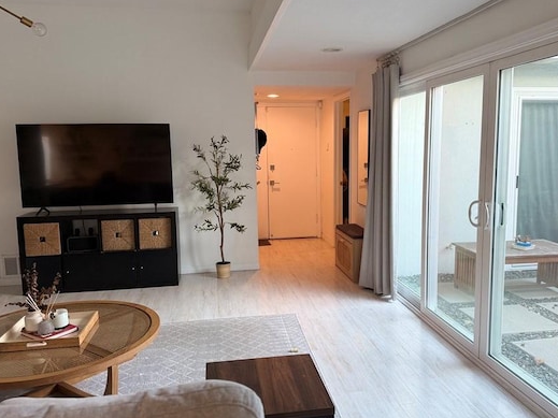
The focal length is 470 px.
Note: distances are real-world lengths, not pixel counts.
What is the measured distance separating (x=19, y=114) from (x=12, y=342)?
3.37 metres

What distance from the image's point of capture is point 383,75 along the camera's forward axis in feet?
13.9

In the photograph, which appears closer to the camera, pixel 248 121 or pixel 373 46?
pixel 373 46

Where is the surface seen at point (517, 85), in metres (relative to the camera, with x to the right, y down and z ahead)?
(1.41, -0.73, 2.69)

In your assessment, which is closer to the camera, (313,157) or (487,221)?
(487,221)

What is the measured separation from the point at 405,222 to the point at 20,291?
3943mm

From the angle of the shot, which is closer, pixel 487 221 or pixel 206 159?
pixel 487 221

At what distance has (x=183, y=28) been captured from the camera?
5.10 m

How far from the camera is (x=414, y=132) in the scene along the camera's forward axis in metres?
4.19

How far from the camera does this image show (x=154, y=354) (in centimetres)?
334

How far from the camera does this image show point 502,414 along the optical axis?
249 cm

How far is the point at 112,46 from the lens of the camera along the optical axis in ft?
16.5

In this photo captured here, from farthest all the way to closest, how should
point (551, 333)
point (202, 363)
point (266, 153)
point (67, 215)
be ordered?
point (266, 153)
point (67, 215)
point (202, 363)
point (551, 333)

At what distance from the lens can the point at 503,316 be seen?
2.93 m

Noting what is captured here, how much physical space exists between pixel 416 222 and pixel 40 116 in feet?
13.2

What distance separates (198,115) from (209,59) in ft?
2.06

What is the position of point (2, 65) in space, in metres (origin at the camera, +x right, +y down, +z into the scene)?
(-2.83, -1.48, 4.90)

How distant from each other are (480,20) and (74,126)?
3.84m

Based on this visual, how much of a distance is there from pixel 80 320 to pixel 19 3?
3.75 meters

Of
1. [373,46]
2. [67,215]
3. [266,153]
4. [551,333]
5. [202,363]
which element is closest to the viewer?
[551,333]

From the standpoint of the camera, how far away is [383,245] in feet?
14.4

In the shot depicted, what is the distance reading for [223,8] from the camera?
16.3ft

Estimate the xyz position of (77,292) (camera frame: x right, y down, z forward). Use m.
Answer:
(-2.04, 0.85, 4.85)
